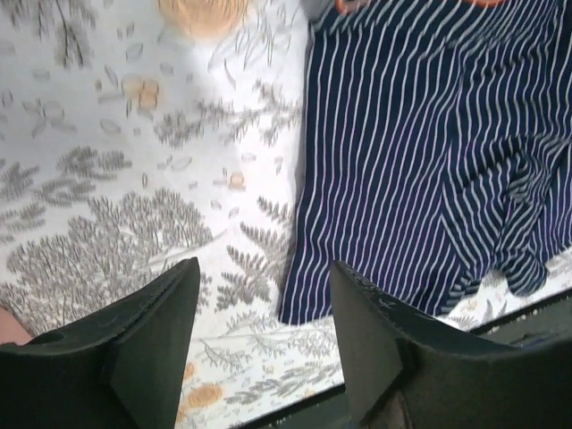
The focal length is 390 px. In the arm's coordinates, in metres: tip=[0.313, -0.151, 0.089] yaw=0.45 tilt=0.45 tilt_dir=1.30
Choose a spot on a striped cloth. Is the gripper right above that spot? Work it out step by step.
Striped cloth: at (475, 143)
Spot straight below the gripper: (221, 182)
Offset right in the image: about 0.168 m
Offset up in the image: about 0.007 m
Image right, in the arm's axes = (cos(yaw), sin(yaw)) = (cos(0.45), sin(0.45)) = (0.900, 0.435)
Image up, in the arm's axes = (-sin(yaw), cos(yaw)) = (-0.435, 0.900)
Move = offset right * image right + offset up * image up = 0.168 * (0.900, 0.435) + 0.007 * (-0.435, 0.900) = (0.148, 0.079) m
Target = tip + move = (0.313, -0.151) + (0.148, 0.079) = (0.461, -0.072) m
Distance to move = sqrt(0.148^2 + 0.079^2) = 0.168 m
Lined up (within 0.02 m)? 0.168 >= 0.02, so no
